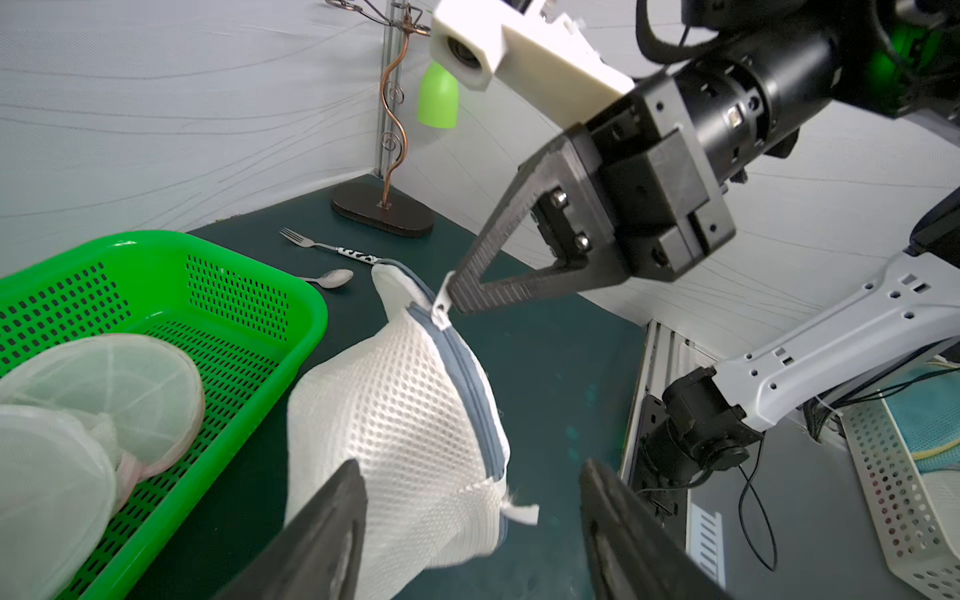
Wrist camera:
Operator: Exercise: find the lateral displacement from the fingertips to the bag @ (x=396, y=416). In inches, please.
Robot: Left: 1.3 in.
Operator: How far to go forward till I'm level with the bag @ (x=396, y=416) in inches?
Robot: Approximately 1.5 in.
